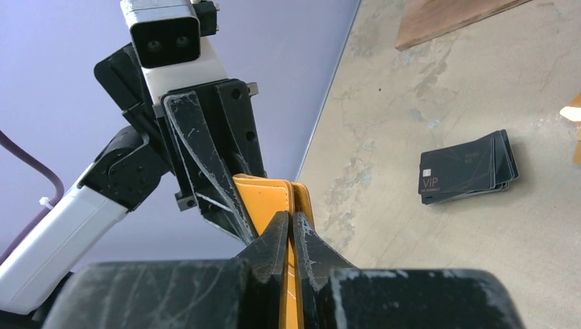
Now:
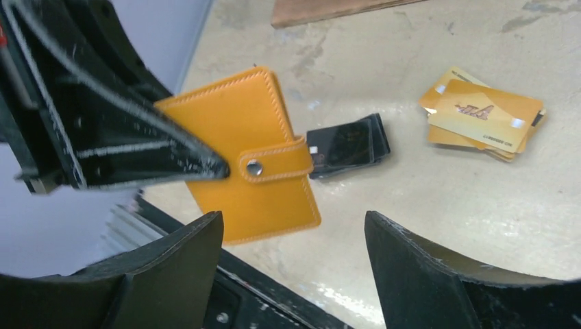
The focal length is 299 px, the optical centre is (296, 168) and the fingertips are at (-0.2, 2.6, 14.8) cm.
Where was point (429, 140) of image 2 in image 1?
[576, 162]
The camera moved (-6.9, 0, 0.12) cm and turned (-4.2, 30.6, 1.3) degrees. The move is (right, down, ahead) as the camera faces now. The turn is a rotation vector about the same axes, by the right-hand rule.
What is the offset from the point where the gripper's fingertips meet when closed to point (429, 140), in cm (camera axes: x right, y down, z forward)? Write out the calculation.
Match in image 1: (576, 162)
Lens distortion: small
With the camera's turn undone = (576, 162) rotated by (4.2, -30.6, -1.3) degrees = (363, 141)
Disparity in x = 363 - 429 = -66 px
Pixels from centre = 363 - 296 = 67 px
Depth = (focal length * move right - pixels from centre * move ahead) / disparity = (299 * (-6.9) - 67 * 0.12) / (-66) = (-2063.1 - 8.04) / (-66) = -2071.14 / (-66) = 31.4 cm
Right of the camera ~ 14.2 cm
Down from the camera ~ -2.9 cm
Offset = (right, down, depth) - fingertips = (14.2, -2.9, 31.4) - (-0.2, 2.6, 14.8) = (14.4, -5.5, 16.6) cm
Between the fingers? no
